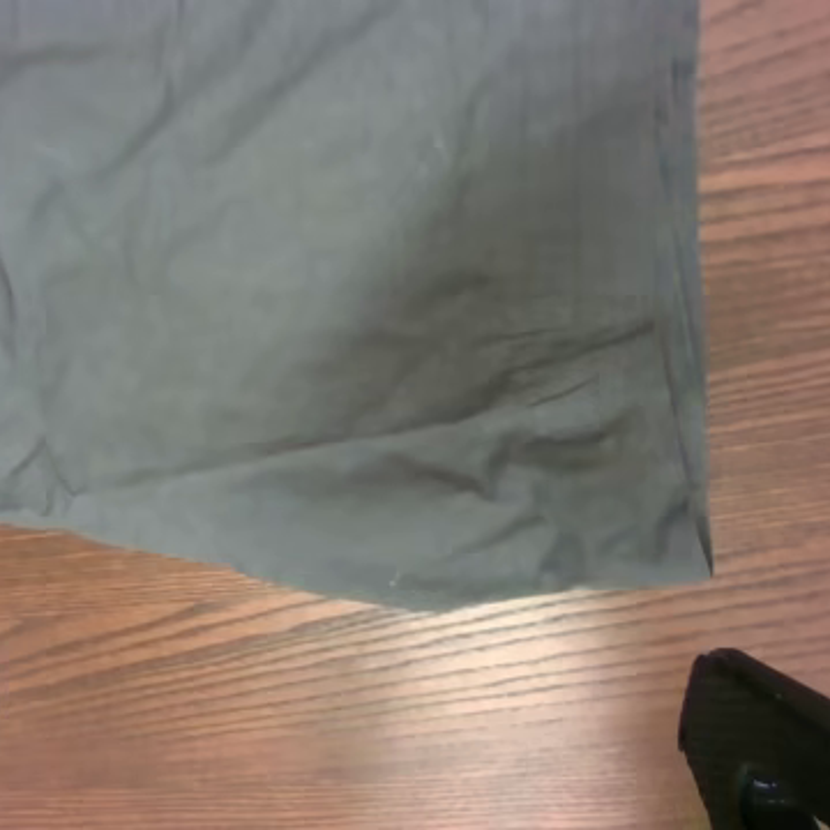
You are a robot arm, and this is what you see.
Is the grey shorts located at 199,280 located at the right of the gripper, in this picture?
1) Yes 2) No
2
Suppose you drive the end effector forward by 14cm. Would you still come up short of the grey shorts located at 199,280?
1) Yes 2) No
1
